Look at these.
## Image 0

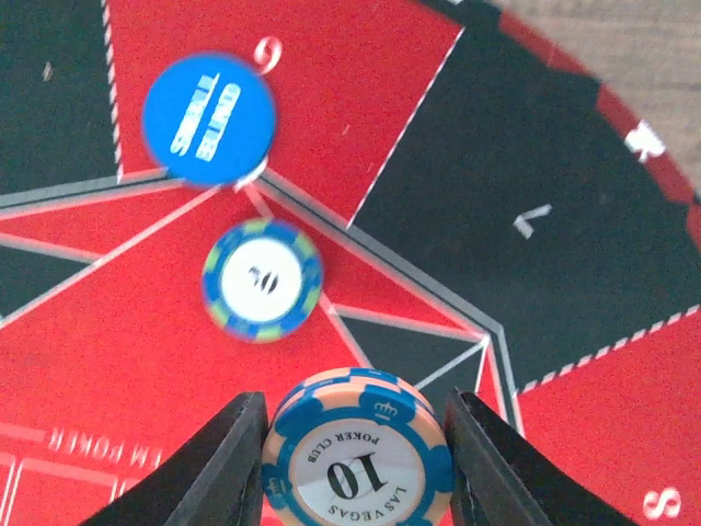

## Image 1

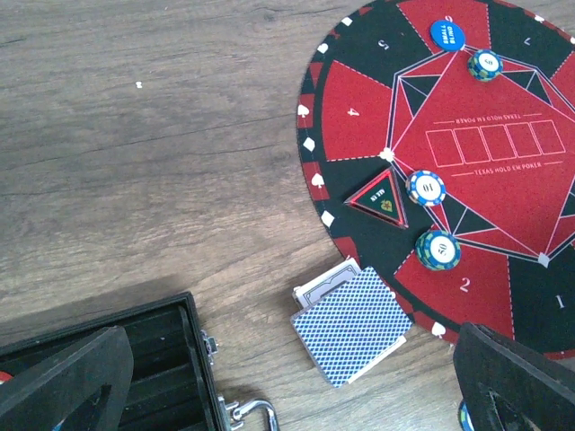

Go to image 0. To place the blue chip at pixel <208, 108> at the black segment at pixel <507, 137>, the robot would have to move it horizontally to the right in the image.
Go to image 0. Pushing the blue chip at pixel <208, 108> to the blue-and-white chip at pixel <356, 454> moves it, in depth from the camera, closer
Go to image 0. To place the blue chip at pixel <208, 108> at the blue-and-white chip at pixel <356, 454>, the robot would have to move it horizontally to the right in the image.
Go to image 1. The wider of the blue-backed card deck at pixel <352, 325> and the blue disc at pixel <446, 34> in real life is the blue-backed card deck.
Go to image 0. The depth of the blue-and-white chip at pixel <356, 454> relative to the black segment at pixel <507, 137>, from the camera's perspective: closer.
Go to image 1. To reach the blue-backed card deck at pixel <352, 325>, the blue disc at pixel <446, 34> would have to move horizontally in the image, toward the left.
